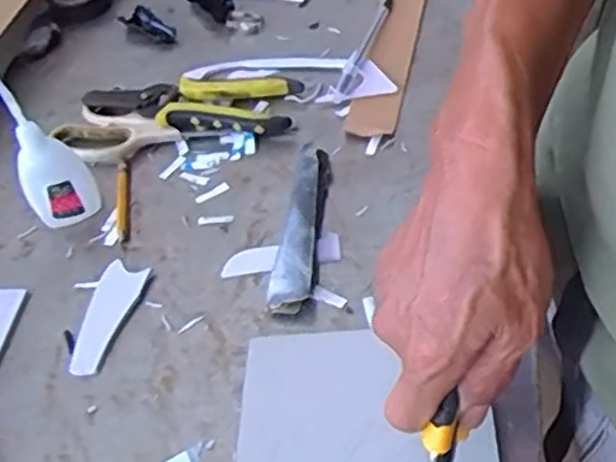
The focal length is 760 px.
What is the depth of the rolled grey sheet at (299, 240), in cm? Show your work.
Edge pixels: (324, 150), (283, 314)
Real span ≈ 11.3 cm
Span in pixels = √((324 - 283)² + (314 - 150)²) = 169 px
Depth = focal length × real span / span in pixels = 760 × 11.3 / 169 = 50.8 cm
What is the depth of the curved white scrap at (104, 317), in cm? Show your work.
Edge pixels: (124, 266), (72, 375)
Real span ≈ 7.6 cm
Span in pixels = √((124 - 72)² + (375 - 266)²) = 121 px
Depth = focal length × real span / span in pixels = 760 × 7.6 / 121 = 47.7 cm
